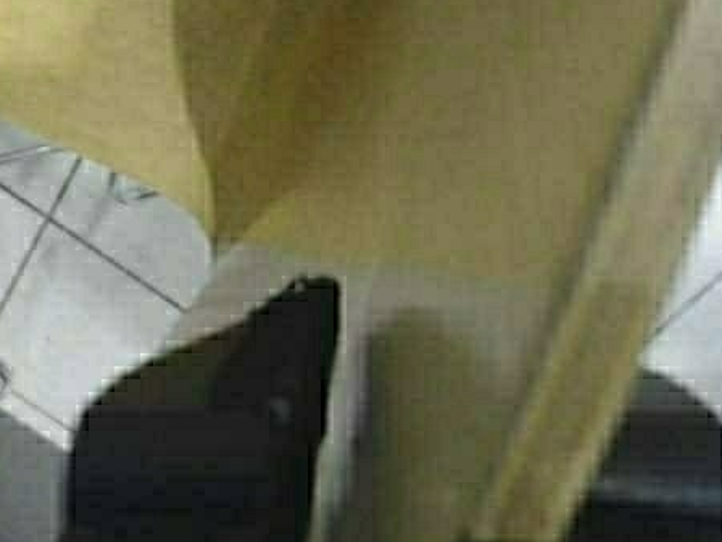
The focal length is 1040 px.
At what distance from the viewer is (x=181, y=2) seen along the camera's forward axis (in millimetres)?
745

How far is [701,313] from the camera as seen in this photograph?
93.9 cm

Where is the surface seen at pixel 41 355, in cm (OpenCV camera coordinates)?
(-34.4, 9.1, 116.1)

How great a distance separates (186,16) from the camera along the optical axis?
2.461 ft

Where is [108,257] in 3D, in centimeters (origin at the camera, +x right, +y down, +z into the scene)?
(-24.8, -1.4, 105.5)

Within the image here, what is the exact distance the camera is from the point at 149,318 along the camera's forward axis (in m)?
1.088

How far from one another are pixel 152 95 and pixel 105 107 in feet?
0.130

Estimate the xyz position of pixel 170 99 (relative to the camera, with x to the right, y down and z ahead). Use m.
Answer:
(-0.142, -0.129, 0.790)

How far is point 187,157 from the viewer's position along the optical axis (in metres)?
0.815

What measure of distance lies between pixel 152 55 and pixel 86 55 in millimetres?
54

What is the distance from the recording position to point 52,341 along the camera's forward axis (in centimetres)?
114.3

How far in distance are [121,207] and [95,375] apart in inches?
9.13

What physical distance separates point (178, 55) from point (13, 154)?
309mm

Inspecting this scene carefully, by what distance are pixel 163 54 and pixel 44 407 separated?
574mm

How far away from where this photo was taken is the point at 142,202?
1009mm

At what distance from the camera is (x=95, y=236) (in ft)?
3.421

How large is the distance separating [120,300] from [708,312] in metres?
0.578

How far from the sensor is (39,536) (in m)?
1.333
